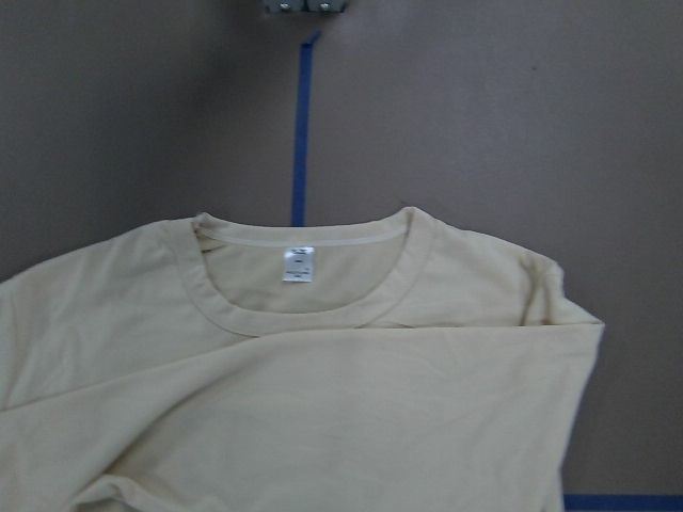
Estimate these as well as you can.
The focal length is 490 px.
Prompt: depth from camera for the spot at <542, 417>
Answer in mm.
Response: about 332 mm

Prompt: What's the camera's distance to the spot at <394, 30> (mm)?
Response: about 408 mm

Prompt: Estimate the distance between the camera and the spot at <360, 268>. Answer in mm.
Response: about 359 mm

Prompt: How far does the spot at <294, 357> lie from the point of view of this shot (mm)?
Response: about 344 mm

Prompt: The spot at <655, 171> from the spot at <106, 157>, distance (mm)?
Response: about 423 mm

Prompt: Depth of the spot at <106, 157> from the viewer (mm)?
Response: about 385 mm

Prompt: distance the spot at <394, 30> and the spot at <542, 417>
Answer in mm.
Response: about 318 mm

